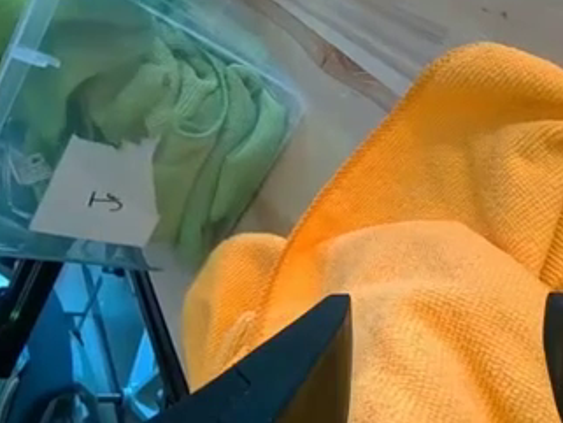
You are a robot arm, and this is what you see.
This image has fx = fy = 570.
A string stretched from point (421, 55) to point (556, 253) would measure 136 mm.
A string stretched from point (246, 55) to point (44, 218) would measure 149 mm.
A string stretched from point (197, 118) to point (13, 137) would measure 100 mm.
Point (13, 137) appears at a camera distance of 316 mm.
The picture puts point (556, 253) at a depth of 184 mm.
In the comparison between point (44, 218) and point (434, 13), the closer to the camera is point (434, 13).
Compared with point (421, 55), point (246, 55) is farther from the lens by 88 mm.
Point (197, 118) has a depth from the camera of 372 mm.
